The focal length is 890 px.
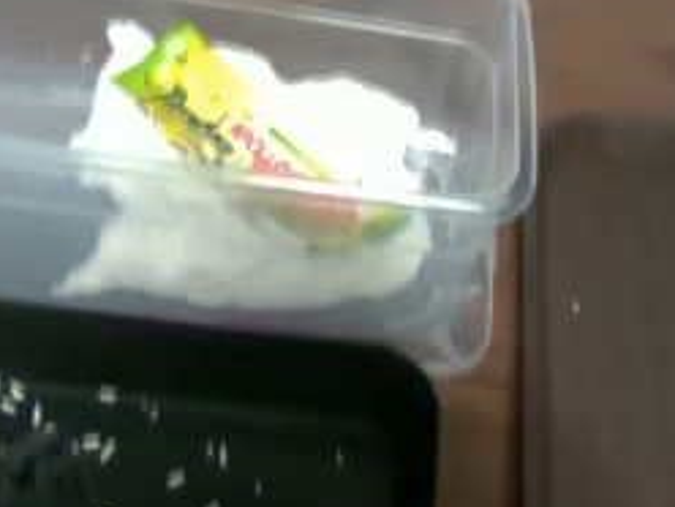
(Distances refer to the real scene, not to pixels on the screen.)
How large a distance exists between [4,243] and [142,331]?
0.196ft

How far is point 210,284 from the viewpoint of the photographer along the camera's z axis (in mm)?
348

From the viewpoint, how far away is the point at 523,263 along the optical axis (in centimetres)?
40.0

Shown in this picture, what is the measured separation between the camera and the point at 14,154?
28.8cm

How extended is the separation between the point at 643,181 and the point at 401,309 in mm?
165

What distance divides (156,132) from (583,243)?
20.0 centimetres

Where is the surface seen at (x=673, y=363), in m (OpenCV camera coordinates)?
(0.146, 0.048, 0.374)

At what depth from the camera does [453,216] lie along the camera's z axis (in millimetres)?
291

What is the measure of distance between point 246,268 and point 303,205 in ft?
0.149

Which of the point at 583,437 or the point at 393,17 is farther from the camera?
the point at 393,17

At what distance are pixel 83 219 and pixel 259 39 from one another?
0.131 meters

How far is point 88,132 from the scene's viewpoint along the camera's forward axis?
15.48 inches

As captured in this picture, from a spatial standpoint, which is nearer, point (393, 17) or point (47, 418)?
point (47, 418)

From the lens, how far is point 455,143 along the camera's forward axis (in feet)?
1.372

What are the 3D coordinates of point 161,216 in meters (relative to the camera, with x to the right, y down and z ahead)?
(-0.059, -0.013, 0.315)

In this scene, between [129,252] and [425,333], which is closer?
[129,252]

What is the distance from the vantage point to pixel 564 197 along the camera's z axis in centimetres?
42.7

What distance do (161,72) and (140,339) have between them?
12.2 cm

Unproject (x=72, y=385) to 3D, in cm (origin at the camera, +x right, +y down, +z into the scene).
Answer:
(-9.7, 4.8, 35.2)

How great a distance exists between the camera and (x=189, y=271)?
0.343 m

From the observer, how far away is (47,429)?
1.123 ft
